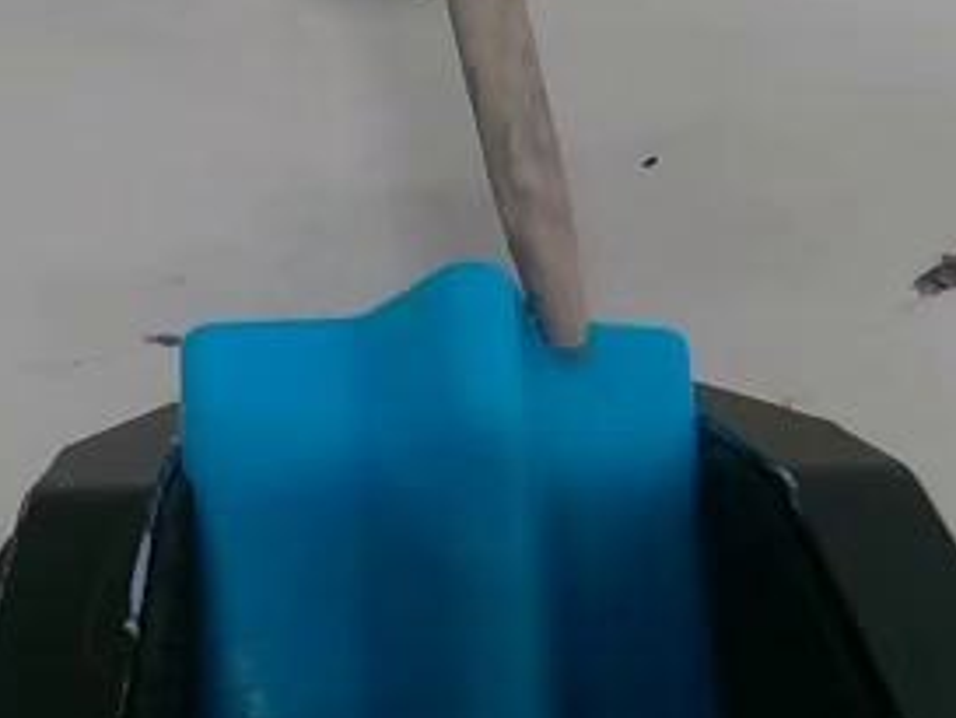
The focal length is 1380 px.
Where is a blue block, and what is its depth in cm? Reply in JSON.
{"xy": [453, 555], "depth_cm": 7.6}
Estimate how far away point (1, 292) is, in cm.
10.5
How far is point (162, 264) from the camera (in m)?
0.106
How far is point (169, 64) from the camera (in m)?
0.112
